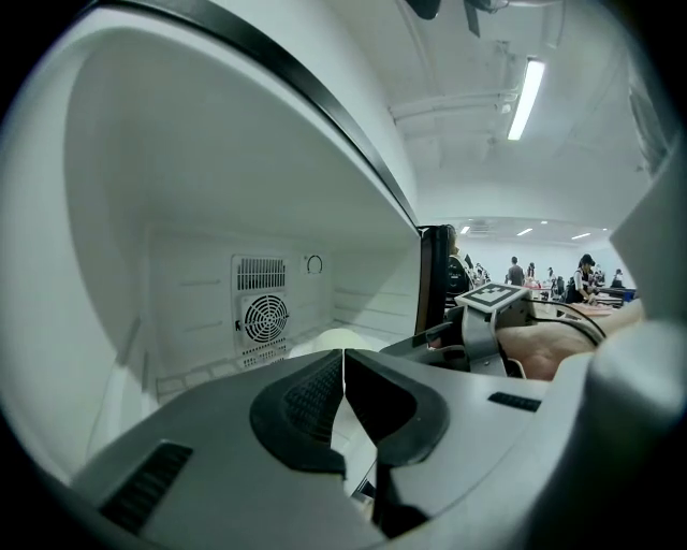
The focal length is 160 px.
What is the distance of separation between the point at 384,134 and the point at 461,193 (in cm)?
224.7

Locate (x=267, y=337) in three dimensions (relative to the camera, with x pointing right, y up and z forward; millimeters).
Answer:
(-128, -108, 252)

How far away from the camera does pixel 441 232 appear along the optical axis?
278 millimetres

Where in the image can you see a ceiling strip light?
(525, 97)

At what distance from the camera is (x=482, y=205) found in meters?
2.23

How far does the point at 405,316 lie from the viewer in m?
0.30

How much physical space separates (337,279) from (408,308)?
17.0cm

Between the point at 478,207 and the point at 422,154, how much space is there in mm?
1364

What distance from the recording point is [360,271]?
345mm

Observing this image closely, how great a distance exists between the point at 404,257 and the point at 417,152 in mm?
2938

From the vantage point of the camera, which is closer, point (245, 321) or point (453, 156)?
point (245, 321)

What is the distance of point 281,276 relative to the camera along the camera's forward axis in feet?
0.91

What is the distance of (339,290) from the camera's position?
1.233 ft

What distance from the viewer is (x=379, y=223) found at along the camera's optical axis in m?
0.18

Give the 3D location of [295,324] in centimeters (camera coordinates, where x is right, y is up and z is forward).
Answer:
(-9.4, -10.1, 30.9)

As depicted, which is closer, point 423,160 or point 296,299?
point 296,299

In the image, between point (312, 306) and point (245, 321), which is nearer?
point (245, 321)

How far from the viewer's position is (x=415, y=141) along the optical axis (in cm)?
191.2
